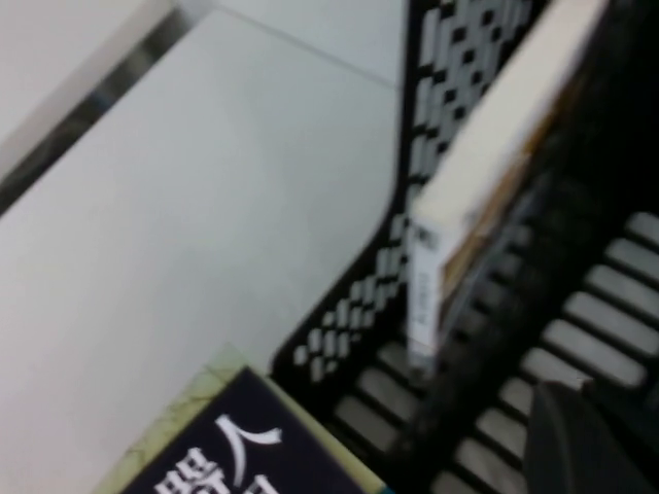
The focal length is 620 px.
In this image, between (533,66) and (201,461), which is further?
(201,461)

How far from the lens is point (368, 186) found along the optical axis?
0.484m

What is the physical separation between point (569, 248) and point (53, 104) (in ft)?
1.808

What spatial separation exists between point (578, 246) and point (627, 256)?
0.179 ft

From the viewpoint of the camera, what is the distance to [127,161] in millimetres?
564

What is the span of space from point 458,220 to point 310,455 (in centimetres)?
12.6

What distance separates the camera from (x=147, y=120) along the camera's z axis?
57.9 centimetres

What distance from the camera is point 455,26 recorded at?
29.7 cm

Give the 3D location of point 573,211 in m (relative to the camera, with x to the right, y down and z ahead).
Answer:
(0.133, -0.027, 0.342)

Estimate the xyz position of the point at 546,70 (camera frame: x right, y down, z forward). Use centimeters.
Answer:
(7.7, -6.7, 22.2)

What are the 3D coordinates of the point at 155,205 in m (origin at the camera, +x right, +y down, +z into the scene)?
(-0.146, -0.047, 0.533)

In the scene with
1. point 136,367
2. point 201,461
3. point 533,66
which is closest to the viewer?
point 533,66

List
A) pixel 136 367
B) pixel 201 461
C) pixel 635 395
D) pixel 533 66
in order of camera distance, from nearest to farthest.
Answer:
pixel 533 66 → pixel 201 461 → pixel 635 395 → pixel 136 367

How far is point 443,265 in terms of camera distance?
0.751 feet

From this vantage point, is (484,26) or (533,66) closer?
(533,66)

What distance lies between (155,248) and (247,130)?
12.9 cm

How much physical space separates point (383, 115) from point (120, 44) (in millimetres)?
345

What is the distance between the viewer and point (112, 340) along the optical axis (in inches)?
19.06

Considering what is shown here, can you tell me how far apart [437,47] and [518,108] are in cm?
9.3

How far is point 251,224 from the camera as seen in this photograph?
498mm

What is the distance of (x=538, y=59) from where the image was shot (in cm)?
22.5

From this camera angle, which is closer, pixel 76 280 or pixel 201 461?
pixel 201 461

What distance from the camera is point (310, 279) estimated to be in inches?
18.18
